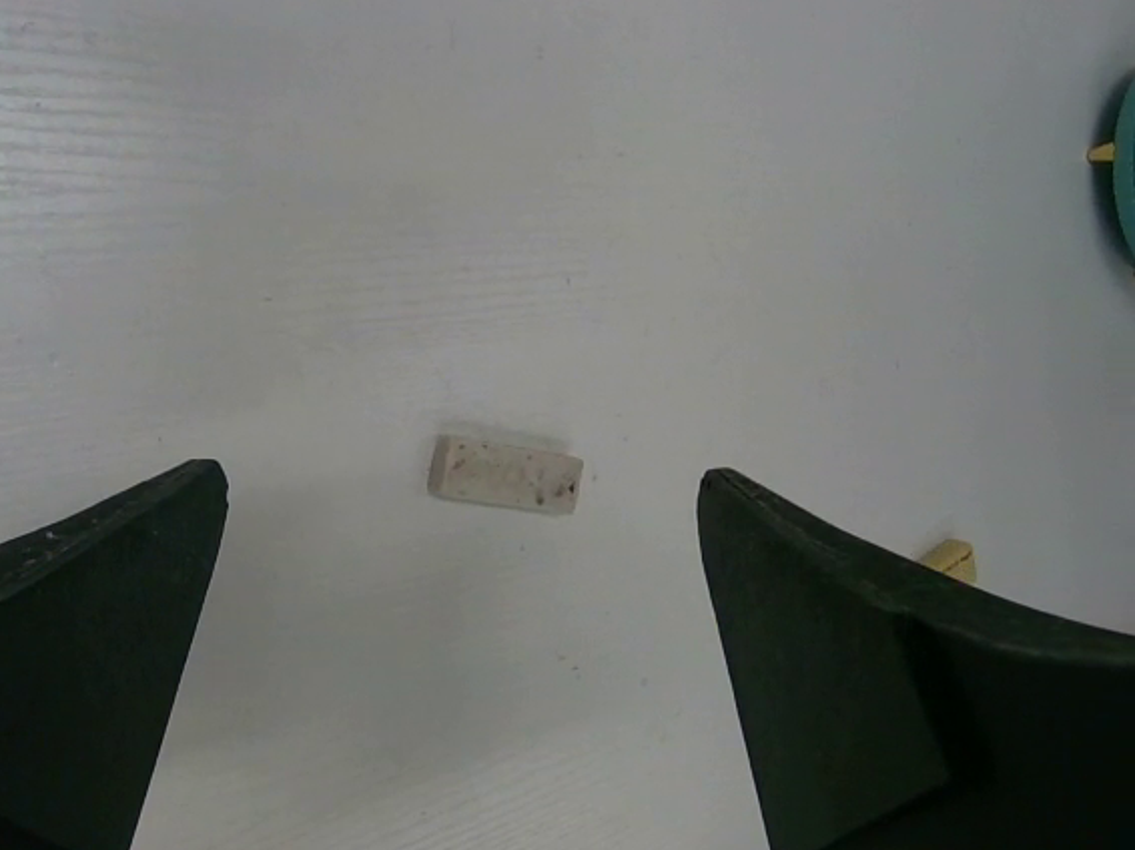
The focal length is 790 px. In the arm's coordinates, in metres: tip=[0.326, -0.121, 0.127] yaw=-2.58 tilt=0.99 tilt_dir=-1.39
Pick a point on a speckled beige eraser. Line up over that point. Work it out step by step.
Speckled beige eraser: pixel (504, 474)
Where the gripper would land: (299, 446)
Gap right in the image ≈ 0.066 m
Gap up in the image ≈ -0.011 m
Image right, in the arm's axes = (cos(yaw), sin(yaw)) = (cos(-2.58), sin(-2.58)) = (-0.846, -0.533)
Image up, in the arm's axes = (-sin(yaw), cos(yaw)) = (0.533, -0.846)
Move = gap right × image right + gap up × image up = 0.066 × (-0.846, -0.533) + (-0.011) × (0.533, -0.846) = (-0.062, -0.026) m
Goal = tip + move = (0.326, -0.121) + (-0.062, -0.026) = (0.264, -0.147) m
Length of the move = √((-0.062)² + (-0.026)²) = 0.067 m
Already lined up (within 0.02 m)? 0.067 ≥ 0.02, so no
